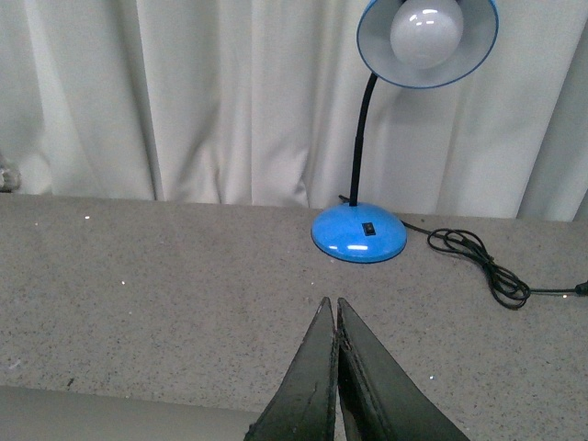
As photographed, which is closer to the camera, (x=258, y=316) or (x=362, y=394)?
(x=362, y=394)

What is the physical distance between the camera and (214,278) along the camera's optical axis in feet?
1.55

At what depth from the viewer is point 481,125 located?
535mm

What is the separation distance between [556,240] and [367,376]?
0.60 metres

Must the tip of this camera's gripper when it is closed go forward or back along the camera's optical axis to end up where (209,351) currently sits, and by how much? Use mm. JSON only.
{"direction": "forward", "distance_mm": 275}

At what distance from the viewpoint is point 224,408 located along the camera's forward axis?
0.32m

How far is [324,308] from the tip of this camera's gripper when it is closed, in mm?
10

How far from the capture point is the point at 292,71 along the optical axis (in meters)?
0.51

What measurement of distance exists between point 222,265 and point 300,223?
0.485ft

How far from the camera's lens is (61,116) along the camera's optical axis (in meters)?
0.57

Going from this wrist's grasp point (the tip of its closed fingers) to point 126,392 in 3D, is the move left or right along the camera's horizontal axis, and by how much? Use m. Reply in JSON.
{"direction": "left", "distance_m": 0.164}

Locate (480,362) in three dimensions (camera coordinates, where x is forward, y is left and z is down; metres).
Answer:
(0.363, -0.185, 0.137)

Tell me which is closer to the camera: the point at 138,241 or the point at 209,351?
the point at 209,351

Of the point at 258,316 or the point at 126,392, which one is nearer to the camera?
the point at 126,392

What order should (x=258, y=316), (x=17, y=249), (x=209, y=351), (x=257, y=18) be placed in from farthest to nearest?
(x=17, y=249), (x=257, y=18), (x=258, y=316), (x=209, y=351)

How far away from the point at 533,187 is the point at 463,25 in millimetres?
378

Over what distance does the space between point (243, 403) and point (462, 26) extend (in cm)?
38.5

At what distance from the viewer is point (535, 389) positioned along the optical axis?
1.108 feet

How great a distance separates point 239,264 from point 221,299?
0.07 meters

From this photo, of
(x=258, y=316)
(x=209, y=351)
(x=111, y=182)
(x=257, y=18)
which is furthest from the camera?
(x=111, y=182)

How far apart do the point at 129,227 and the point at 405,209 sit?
1.470ft

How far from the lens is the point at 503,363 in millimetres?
361

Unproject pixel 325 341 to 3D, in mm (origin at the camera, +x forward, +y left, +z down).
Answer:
(80, -7, 25)

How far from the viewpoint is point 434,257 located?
505mm

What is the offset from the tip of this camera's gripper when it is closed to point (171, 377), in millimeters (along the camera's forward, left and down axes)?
(250, 126, 124)

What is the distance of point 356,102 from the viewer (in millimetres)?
525

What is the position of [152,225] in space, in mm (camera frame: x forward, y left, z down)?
(580, 226, 0)
